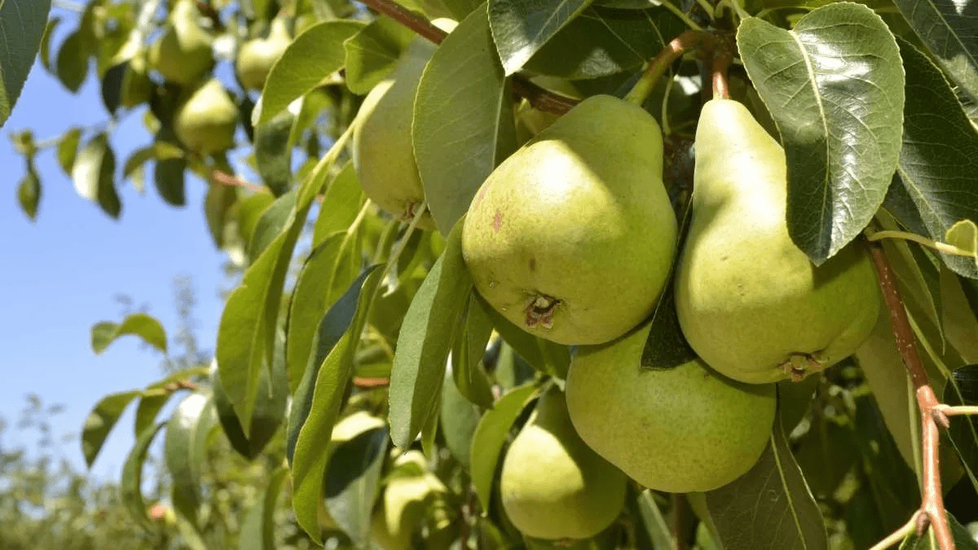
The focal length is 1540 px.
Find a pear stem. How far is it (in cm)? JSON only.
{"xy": [663, 64], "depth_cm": 52.0}
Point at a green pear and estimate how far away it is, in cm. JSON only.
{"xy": [762, 266], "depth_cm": 43.8}
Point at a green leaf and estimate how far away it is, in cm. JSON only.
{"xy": [324, 397], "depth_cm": 50.7}
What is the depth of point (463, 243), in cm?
47.1
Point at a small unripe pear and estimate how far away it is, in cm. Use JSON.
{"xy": [666, 417], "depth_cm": 48.9}
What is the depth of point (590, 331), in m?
0.47
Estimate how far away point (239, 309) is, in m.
0.64
